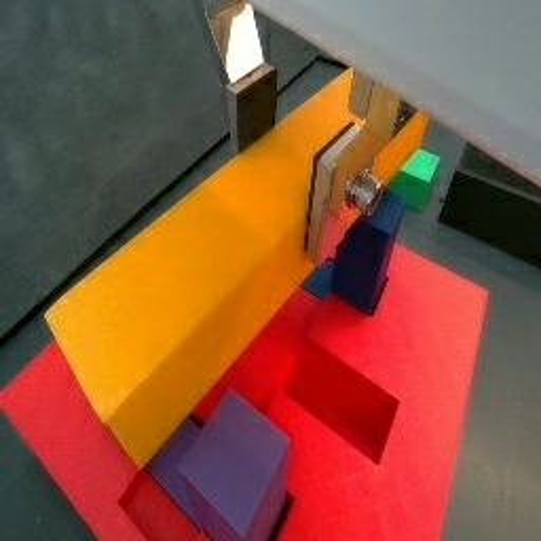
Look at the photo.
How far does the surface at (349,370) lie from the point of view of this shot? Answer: ~20.5 cm
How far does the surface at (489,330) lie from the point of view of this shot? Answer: ~28.0 cm
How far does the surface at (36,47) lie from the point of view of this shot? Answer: ~31.6 cm
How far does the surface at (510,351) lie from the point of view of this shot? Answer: ~26.8 cm
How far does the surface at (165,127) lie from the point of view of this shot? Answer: ~39.0 cm
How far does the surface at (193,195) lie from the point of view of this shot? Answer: ~12.7 cm
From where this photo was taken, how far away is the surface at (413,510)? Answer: ~16.0 cm
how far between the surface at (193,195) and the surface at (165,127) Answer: ~29.7 cm
